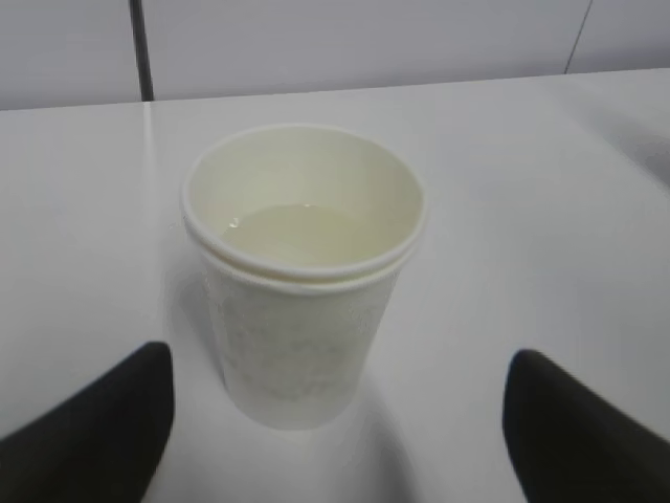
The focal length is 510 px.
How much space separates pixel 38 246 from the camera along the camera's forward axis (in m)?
0.235

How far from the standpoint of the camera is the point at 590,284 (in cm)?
25.2

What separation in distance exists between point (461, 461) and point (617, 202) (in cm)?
21.4

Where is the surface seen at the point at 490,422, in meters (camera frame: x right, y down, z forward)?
(0.056, 0.067, 0.185)

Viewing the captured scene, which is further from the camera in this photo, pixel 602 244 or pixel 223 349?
pixel 602 244

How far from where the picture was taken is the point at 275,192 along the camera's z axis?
0.181m

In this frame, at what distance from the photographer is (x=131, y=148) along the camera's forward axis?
1.022 feet

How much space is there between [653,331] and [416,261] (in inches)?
4.25

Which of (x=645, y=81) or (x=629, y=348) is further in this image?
(x=645, y=81)

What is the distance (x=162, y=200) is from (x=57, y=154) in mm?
78

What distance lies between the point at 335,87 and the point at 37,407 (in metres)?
0.322

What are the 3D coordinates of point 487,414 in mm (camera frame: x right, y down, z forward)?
(55, 65, 188)

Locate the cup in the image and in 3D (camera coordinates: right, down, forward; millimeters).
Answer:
(304, 274), at (-7, 9, 116)

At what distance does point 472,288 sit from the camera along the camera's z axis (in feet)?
0.792

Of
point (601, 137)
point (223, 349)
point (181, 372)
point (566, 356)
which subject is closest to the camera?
point (223, 349)

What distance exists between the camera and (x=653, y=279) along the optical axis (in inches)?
10.24

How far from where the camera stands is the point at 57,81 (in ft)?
1.132

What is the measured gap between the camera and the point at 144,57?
0.353 meters
